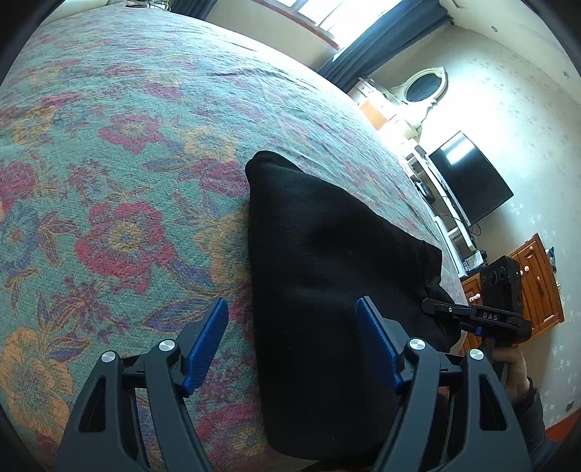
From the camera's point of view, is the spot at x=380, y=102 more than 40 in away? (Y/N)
Y
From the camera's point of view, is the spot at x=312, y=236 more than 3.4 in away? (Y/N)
Y
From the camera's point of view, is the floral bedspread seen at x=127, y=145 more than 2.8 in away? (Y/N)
Y
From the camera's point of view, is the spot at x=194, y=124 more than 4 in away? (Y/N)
Y
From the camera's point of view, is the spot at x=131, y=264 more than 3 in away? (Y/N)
Y
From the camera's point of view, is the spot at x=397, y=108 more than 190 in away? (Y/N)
N
